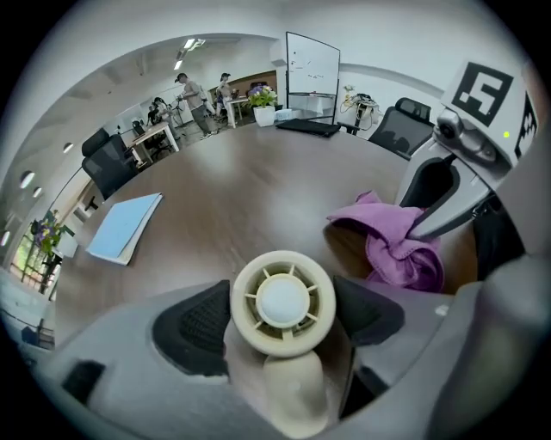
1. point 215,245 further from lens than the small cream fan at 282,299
Yes.
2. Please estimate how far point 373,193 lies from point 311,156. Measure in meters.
0.157 m.
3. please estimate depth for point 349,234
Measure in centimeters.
14.5 cm.
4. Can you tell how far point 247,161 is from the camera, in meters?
0.264 m.
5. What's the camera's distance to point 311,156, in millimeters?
264 mm.
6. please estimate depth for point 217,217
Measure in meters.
0.170 m.
